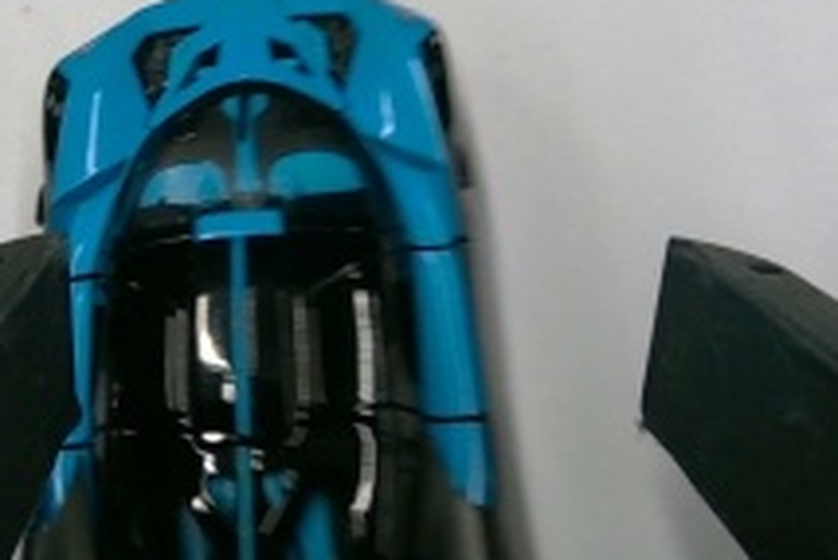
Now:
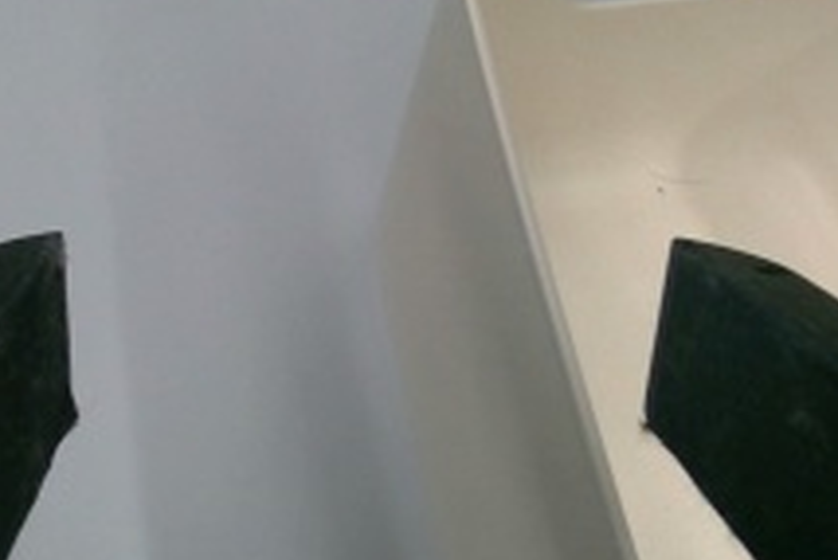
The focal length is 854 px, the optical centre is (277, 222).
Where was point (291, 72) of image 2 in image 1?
out of view
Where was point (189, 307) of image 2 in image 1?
out of view
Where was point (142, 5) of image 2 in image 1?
out of view
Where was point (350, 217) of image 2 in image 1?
out of view
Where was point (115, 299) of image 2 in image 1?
out of view
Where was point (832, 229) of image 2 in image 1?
out of view
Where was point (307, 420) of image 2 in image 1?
out of view
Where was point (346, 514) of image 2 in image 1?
out of view
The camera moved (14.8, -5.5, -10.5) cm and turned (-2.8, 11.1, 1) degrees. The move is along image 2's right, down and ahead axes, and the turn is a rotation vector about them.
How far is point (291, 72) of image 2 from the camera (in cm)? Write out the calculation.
In image 1: out of view, so can't triangulate
Depth ≈ 30.8 cm
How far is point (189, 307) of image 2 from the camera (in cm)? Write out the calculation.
In image 1: out of view, so can't triangulate
Depth ≈ 27.3 cm
